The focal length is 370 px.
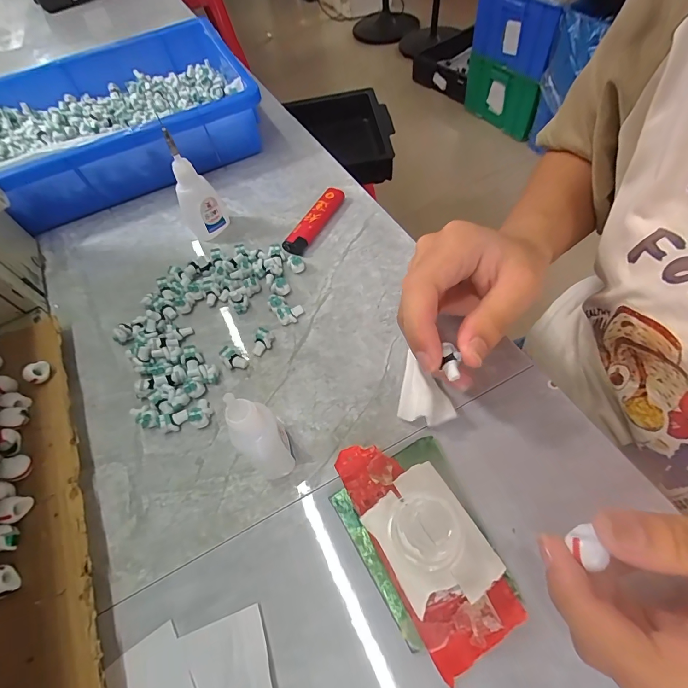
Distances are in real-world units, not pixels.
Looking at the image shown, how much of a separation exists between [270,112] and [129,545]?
0.460m

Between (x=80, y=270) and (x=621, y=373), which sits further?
(x=80, y=270)

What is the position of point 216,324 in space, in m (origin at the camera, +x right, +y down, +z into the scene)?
(-0.098, -0.015, 0.282)

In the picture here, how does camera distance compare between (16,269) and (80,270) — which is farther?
(80,270)

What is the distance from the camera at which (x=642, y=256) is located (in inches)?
8.78

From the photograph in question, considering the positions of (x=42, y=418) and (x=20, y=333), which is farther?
(x=20, y=333)

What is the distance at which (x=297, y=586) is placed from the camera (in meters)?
0.184

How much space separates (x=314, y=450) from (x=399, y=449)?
0.166ft

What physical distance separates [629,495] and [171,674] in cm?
24.1

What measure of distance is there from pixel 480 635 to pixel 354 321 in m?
0.188

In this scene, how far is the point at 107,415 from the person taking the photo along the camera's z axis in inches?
9.85

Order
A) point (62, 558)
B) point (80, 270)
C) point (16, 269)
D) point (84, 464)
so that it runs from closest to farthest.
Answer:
point (62, 558), point (84, 464), point (16, 269), point (80, 270)

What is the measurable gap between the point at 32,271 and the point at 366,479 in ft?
1.086

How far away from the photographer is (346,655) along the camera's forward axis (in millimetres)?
168

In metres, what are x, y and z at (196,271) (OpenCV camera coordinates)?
(-0.121, -0.059, 0.302)

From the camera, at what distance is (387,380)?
240 millimetres

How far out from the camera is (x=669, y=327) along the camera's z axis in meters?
0.221

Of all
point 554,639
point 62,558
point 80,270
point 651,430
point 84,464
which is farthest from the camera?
point 80,270

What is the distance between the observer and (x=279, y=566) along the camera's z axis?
0.623 feet

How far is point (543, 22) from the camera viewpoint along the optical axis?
4.464 feet

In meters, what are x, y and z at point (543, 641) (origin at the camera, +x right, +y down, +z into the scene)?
(0.088, 0.132, 0.161)

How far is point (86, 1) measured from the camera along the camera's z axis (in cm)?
75.7

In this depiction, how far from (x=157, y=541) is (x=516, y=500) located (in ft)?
0.648
